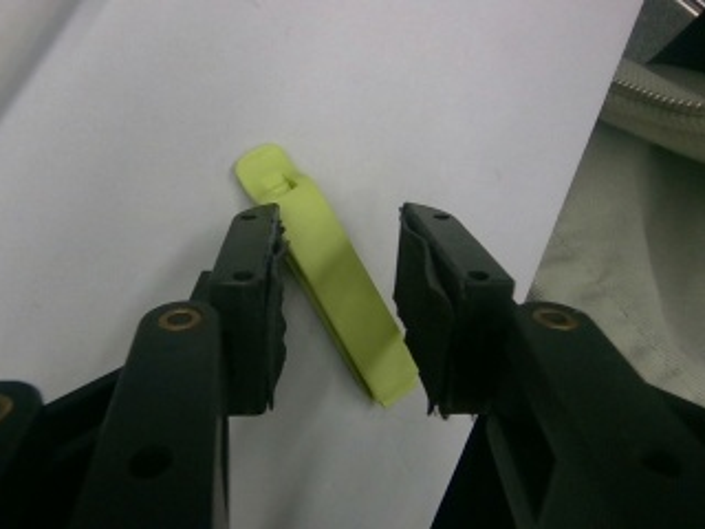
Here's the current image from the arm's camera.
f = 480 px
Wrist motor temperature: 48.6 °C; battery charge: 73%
Operator: Which one's nearer, point (60, 402) or the yellow-green plastic lever near (333, 292)?
Robot: Point (60, 402).
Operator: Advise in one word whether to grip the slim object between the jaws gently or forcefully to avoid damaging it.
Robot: Gently
Operator: Which of point (518, 38) and point (333, 426) is at the front, depth-wise?
Robot: Point (333, 426).
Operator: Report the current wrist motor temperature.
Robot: The wrist motor temperature is 48.6 °C.
Operator: Along the viewing direction, how far away is the white table near (62, 166), in millimetres?
Robot: 99 mm.
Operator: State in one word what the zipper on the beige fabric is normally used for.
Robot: Fastening
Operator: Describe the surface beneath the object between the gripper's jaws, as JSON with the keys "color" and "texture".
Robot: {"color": "white", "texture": "smooth"}
